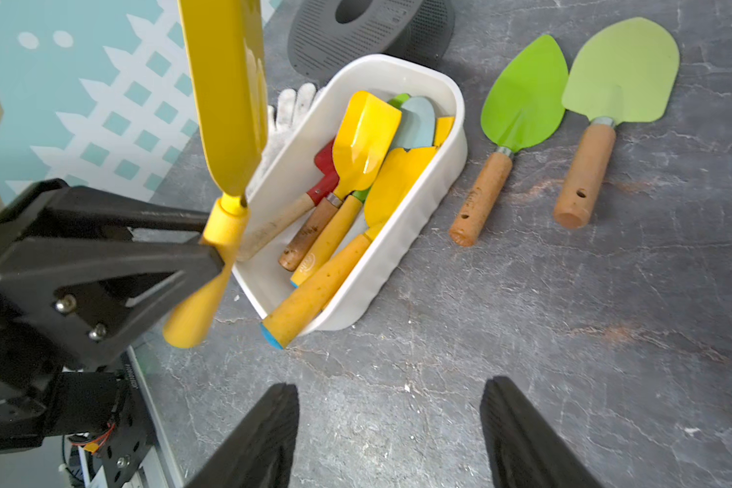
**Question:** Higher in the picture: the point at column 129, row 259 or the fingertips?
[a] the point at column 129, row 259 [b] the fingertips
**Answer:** a

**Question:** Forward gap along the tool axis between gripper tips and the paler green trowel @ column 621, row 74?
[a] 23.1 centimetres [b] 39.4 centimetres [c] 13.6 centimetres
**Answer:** a

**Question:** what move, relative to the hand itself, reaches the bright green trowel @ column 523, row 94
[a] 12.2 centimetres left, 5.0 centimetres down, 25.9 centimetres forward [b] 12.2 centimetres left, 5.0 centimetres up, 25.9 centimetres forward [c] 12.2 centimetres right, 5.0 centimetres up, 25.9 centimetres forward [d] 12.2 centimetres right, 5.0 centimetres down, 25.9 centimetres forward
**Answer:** c

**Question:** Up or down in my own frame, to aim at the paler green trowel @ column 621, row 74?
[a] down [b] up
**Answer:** b

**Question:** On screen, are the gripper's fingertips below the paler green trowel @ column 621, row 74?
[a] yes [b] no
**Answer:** a

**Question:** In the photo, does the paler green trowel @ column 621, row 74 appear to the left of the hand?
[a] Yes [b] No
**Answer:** b

